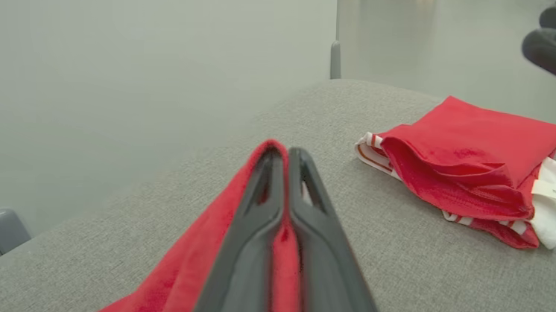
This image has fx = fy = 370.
**Question:** Estimate the distance from the camera to pixel (443, 24). Tell me briefly.
**Answer:** Depth: 94.0in.

**Question:** Tell me how far it is between pixel (443, 24) and pixel (347, 162). Tell me briefly.
**Answer:** Straight line: 95.3in.

**Question:** Estimate depth: pixel (286, 117). Tell me briefly.
**Answer:** Roughly 19.3in from the viewpoint.

**Question:** Pixel (461, 275) from pixel (314, 251), distance? Tell me briefly.
**Answer:** Straight line: 9.8in.

**Question:** What's the distance to pixel (444, 188) from the camera position? Tell me briefly.
**Answer:** 12.6in.

**Question:** How far is pixel (347, 162) from me, looking through this camera? Tell me briefly.
**Answer:** Estimated at 15.3in.

**Question:** What's the camera depth reading for pixel (461, 275)? Tell me briefly.
**Answer:** About 10.7in.

**Question:** distance camera pixel (314, 251)
Answer in a sentence.
**Answer:** That's 2.8in.

